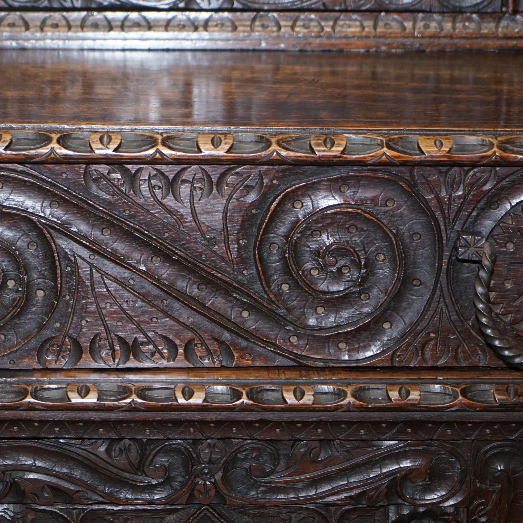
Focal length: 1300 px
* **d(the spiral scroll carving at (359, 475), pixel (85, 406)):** 0.259 m
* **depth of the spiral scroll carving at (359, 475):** 1.183 m
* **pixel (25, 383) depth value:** 1.140 m
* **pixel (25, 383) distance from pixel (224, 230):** 0.220 m
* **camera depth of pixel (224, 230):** 1.132 m
